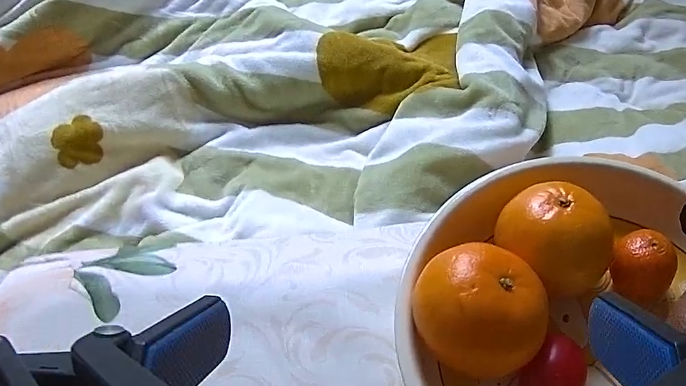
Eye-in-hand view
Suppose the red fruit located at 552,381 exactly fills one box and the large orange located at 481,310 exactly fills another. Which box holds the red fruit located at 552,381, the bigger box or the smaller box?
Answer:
the smaller box
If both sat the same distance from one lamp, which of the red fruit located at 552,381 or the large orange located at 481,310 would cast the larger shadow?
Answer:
the large orange
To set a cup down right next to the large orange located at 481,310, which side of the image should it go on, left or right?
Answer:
right
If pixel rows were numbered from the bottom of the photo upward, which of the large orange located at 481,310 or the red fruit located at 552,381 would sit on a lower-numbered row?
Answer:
the red fruit
